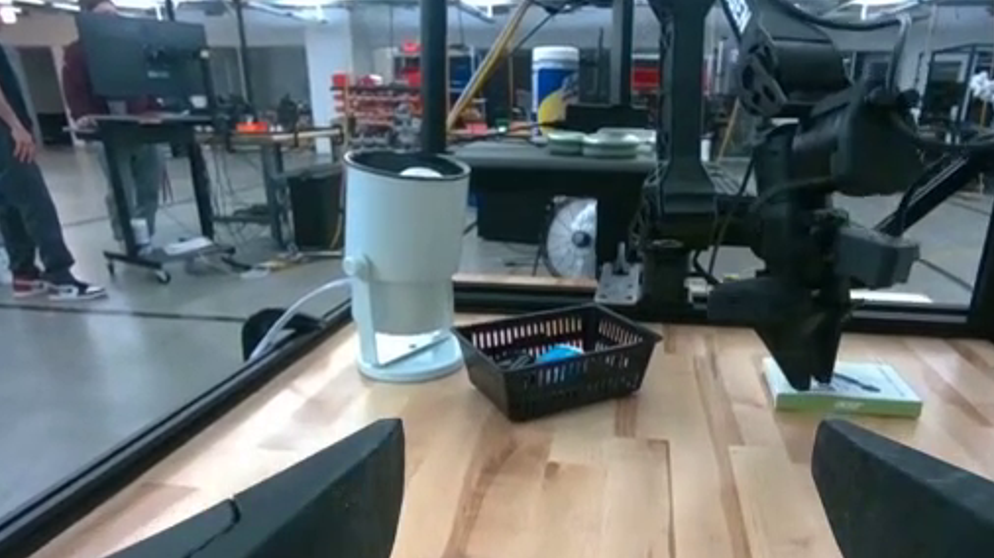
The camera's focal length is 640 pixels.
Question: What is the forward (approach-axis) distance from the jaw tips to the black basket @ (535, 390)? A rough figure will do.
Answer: 12 in

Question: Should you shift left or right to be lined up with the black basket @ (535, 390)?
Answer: left

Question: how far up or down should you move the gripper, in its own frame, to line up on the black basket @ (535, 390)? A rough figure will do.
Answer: down 5 in

